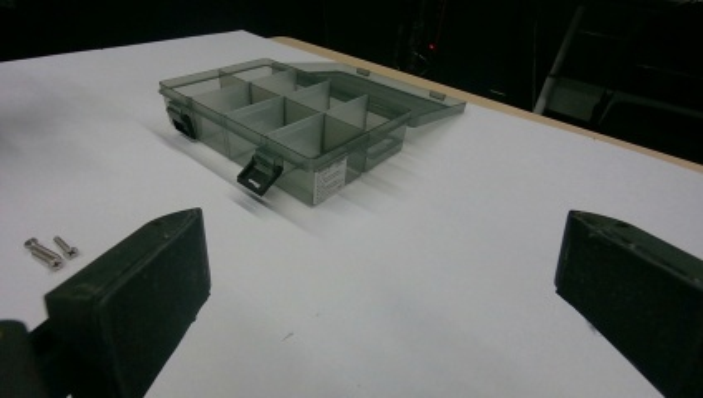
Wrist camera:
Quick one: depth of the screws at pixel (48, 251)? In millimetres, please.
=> 209 millimetres
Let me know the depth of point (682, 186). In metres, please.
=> 0.341 metres
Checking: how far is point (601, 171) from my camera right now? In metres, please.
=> 0.351 metres
